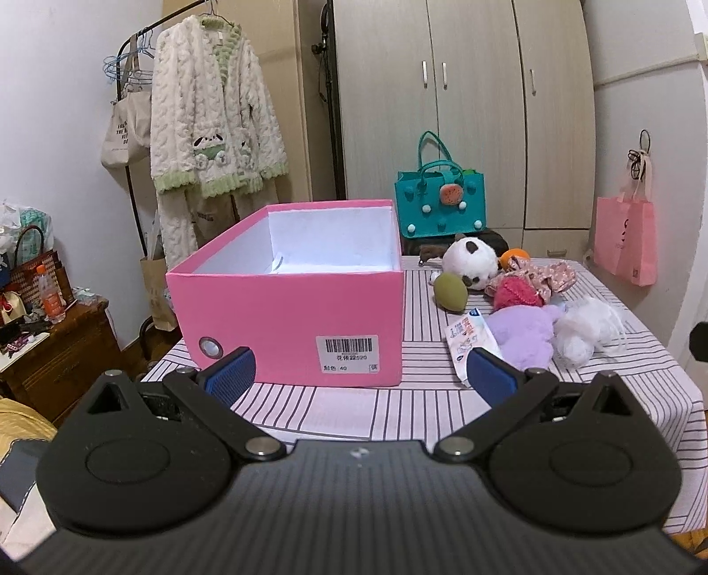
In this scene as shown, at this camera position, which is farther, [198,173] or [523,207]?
[523,207]

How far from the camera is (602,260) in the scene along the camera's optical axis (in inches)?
37.80

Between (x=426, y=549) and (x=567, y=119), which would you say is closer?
(x=426, y=549)

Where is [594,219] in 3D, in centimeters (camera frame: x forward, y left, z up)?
(113.5, -101.9, 22.9)

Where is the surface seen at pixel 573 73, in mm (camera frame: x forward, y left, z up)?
(927, -865, 798)

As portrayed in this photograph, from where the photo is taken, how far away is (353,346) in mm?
259

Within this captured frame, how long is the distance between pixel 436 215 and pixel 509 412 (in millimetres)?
1025

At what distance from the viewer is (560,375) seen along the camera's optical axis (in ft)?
0.856

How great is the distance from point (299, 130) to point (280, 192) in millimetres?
276

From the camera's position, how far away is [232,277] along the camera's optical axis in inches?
9.57

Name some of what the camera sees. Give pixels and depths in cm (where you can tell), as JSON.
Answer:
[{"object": "tissue packet", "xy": [469, 339], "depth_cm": 28.8}, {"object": "lilac plush", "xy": [525, 330], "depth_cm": 28.3}, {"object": "wooden cabinet", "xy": [58, 350]}, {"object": "olive ball", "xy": [450, 291], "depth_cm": 38.6}, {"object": "open pink box", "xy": [292, 309], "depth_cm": 24.9}, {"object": "panda plush", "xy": [471, 260], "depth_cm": 40.9}]

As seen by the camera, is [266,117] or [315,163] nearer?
[266,117]

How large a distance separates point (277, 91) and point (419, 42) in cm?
59.7

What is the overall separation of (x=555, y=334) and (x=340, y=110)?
1074 millimetres

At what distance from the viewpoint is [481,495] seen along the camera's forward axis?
0.042 metres

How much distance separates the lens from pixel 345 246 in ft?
1.718

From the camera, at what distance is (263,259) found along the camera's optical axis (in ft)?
1.628

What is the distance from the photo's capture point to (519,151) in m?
1.090
